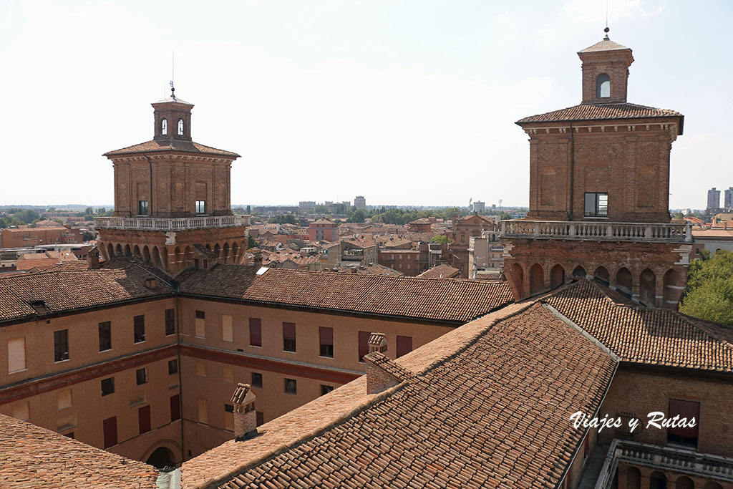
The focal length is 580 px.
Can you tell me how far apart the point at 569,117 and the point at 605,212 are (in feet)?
13.6

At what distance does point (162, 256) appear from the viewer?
30.9 metres

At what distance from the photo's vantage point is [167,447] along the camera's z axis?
29516 millimetres

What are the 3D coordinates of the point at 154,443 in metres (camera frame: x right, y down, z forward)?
(-10.43, 9.78, 28.47)

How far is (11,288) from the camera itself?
24078 mm

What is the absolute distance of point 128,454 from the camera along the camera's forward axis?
27.1 meters

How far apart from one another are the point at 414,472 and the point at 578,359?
814 centimetres

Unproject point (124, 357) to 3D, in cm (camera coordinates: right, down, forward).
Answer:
(-1137, 531, 2719)

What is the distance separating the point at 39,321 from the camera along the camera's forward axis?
23.5 metres

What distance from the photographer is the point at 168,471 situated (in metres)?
10.4

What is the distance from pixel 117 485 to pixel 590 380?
10975 millimetres

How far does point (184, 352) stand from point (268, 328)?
587 centimetres

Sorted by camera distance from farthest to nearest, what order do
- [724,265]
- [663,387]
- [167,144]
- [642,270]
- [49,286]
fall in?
[724,265]
[167,144]
[49,286]
[642,270]
[663,387]

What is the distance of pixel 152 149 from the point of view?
1230 inches

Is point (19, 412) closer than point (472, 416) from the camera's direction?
No

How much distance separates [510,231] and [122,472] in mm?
17285

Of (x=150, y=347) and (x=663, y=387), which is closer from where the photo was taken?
(x=663, y=387)

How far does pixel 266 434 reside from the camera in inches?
489

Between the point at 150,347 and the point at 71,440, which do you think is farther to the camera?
the point at 150,347

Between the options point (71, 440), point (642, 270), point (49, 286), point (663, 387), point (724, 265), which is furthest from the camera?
point (724, 265)

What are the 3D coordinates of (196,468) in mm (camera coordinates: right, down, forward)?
(-2982, 3930, 10164)

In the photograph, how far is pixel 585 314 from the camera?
19.0 meters

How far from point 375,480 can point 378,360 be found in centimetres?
394
